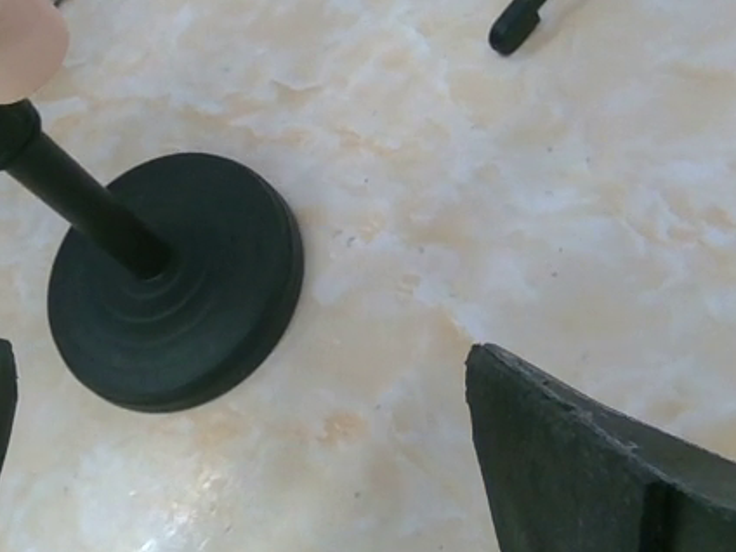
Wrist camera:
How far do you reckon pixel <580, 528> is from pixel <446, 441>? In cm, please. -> 14.8 cm
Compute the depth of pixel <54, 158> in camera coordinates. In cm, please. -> 22.1 cm
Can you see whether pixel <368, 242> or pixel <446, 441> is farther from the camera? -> Pixel <368, 242>
